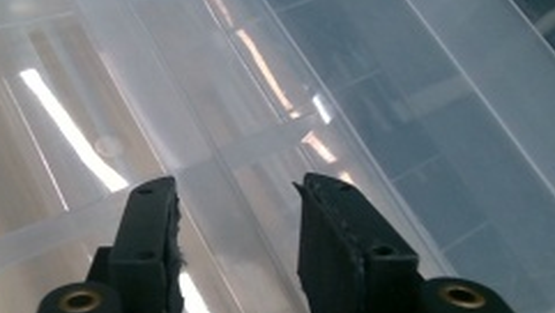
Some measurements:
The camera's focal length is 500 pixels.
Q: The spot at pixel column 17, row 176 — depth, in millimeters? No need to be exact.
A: 258
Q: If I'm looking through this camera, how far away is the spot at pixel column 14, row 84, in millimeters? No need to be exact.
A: 275
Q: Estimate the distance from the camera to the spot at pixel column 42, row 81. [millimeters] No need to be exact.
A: 283
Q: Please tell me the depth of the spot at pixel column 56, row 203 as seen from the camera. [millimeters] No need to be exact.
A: 259
